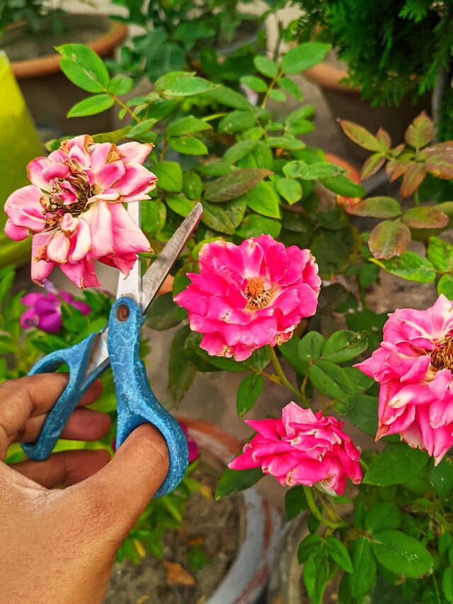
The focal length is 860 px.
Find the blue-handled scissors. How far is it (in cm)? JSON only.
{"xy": [122, 362], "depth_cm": 48.8}
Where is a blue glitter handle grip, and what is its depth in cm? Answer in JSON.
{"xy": [141, 391], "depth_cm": 47.9}
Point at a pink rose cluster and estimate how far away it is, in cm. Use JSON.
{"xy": [81, 209], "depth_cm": 43.2}
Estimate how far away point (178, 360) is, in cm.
58.1
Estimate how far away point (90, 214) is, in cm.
42.4
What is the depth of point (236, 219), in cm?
53.8
